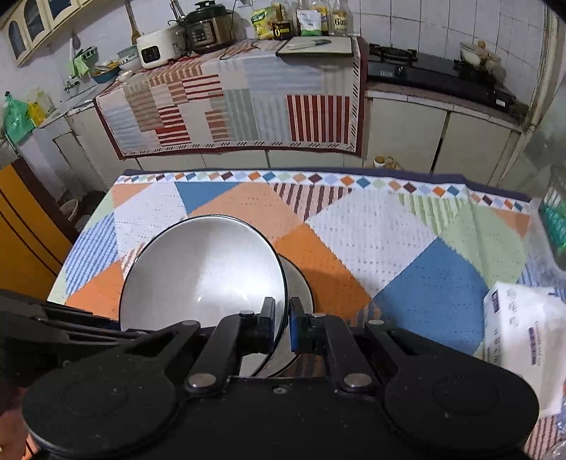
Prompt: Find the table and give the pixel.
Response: [353, 226]

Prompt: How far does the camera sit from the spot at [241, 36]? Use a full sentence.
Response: The z-distance from the camera to the spot at [241, 36] is 105 centimetres.

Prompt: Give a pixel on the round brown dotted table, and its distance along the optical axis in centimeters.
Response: I don't see any round brown dotted table in this image.

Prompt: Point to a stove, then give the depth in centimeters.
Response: [435, 71], 73 centimetres

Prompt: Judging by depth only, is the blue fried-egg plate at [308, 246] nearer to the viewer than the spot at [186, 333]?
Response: I'd need a view that shows the blue fried-egg plate, and this one doesn't.

